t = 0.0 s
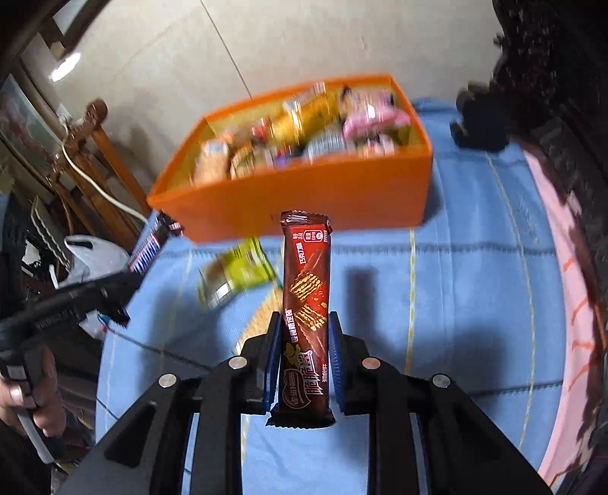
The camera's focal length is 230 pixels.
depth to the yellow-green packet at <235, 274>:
27 centimetres
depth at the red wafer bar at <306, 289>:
10 centimetres
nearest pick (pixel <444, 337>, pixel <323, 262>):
pixel <323, 262>
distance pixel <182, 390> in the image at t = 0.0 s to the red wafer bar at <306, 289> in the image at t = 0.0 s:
7 centimetres
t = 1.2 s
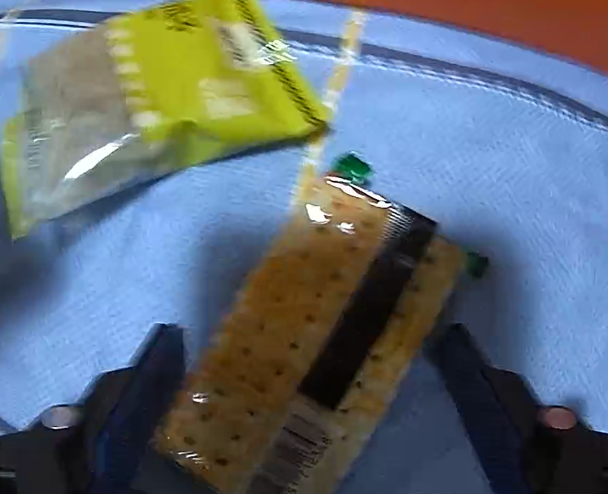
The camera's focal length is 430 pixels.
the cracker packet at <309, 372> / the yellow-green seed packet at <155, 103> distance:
8 centimetres
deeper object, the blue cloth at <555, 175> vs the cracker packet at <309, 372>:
the blue cloth
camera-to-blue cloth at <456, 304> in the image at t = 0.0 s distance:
20 centimetres
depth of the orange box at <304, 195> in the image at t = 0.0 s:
23 centimetres
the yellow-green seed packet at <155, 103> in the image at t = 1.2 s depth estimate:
11 centimetres
